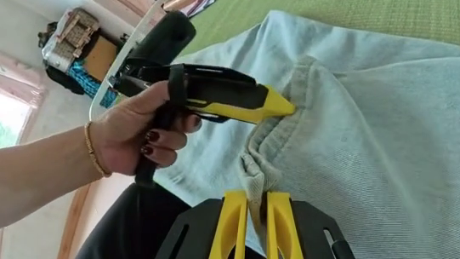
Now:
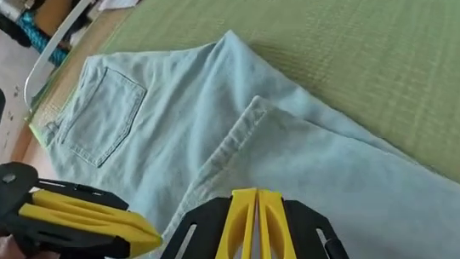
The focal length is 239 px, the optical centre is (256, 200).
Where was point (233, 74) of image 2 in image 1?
[280, 34]
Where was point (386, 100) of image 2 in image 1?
[404, 20]
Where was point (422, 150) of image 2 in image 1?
[443, 41]
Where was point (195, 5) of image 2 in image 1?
[237, 10]
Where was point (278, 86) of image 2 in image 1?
[317, 30]
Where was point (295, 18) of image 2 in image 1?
out of view
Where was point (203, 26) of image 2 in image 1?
[247, 21]
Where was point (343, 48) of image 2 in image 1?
[362, 0]
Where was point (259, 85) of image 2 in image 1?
[302, 33]
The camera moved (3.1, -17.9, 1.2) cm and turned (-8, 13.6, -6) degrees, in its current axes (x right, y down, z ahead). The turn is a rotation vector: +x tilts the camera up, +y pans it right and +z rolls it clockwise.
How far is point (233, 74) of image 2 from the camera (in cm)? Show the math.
In image 1: (280, 34)
Lens distortion: too large to triangulate
Estimated depth ≈ 35.0 cm
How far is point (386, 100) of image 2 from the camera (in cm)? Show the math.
In image 1: (404, 20)
Lens distortion: too large to triangulate
Estimated depth ≈ 28.6 cm
